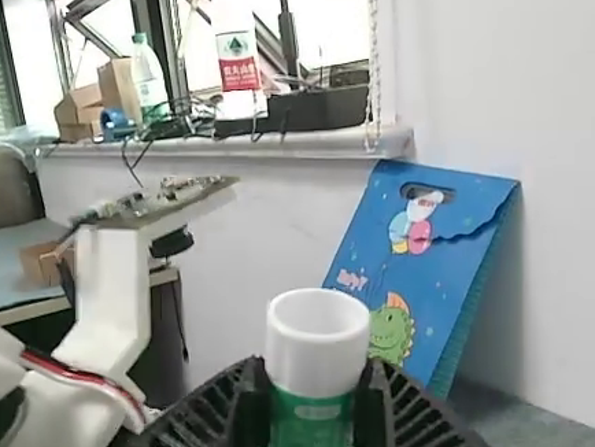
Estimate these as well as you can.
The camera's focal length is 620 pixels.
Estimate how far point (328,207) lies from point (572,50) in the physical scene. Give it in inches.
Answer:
15.0 in.
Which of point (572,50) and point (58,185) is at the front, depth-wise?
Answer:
Point (572,50).
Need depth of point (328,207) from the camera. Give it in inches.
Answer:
31.4 in.
